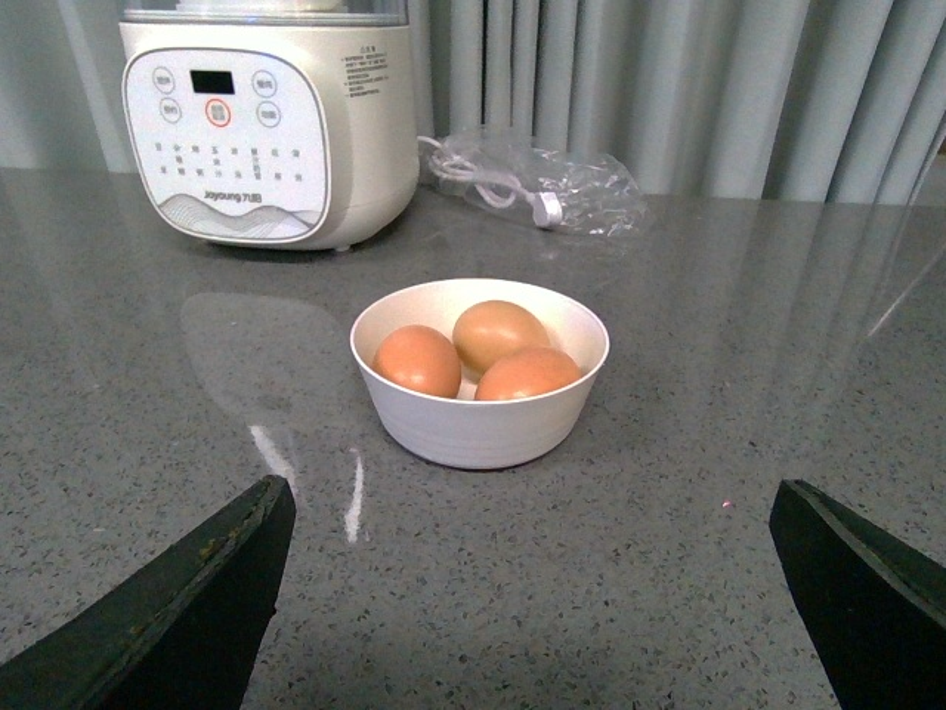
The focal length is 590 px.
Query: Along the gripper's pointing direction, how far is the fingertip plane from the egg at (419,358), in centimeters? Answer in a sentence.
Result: The egg at (419,358) lies ahead of the gripper tips, along the gripper axis, by 15.6 centimeters.
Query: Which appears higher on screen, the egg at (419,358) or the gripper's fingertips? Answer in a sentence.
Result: The egg at (419,358) is higher in the 2D image.
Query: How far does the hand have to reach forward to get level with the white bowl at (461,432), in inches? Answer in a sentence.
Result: Along the gripper's pointing direction, the white bowl at (461,432) lies ahead of the fingertips by 4.6 inches.
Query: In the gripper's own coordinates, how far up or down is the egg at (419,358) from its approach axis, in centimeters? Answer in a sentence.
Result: The gripper's vertical error to the egg at (419,358), expressed in its own frame, is 6.2 centimeters down.
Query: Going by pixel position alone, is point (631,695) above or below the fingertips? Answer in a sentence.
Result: In the photo, point (631,695) is below the fingertips.
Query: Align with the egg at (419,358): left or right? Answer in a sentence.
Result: Aligning the TCP with the egg at (419,358) requires a shift to the left.
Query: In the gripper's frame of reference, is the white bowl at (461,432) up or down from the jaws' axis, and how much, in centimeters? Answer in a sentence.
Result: The TCP, moving up or down in gripper coordinates to center on the white bowl at (461,432), needs to go 7.4 centimeters down.
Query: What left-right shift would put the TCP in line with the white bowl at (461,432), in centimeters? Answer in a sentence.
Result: Compared with the fingertips, the white bowl at (461,432) sits off to the side by 1.3 centimeters to the left.
